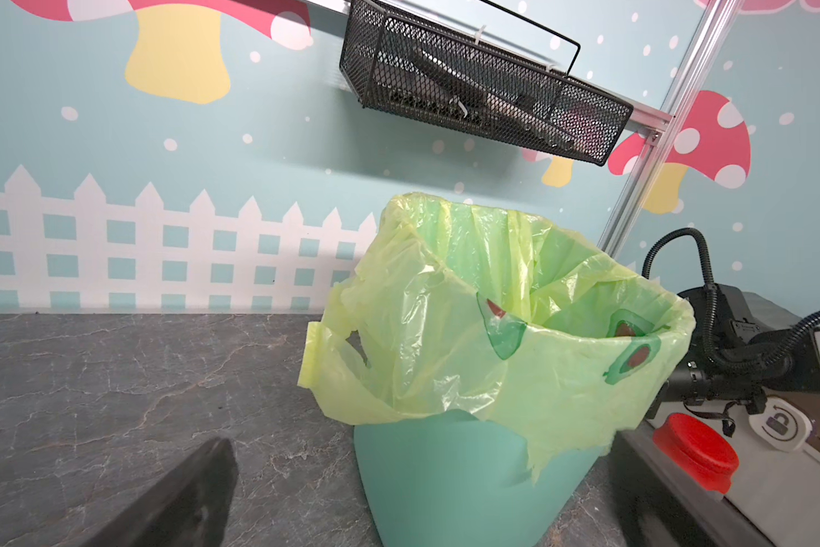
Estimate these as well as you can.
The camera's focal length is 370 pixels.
forward distance from the fingertips along the tool axis to the green bag located at <503, 323>:
9.5 cm
three-part fingertip move to the teal bin located at <459, 508>:
2.9 cm right, 18.0 cm down and 9.3 cm forward
gap fingertips the red lid located at <684, 436>:
41.0 cm
lateral move to align with the green bag located at <503, 323>:
4.5 cm right
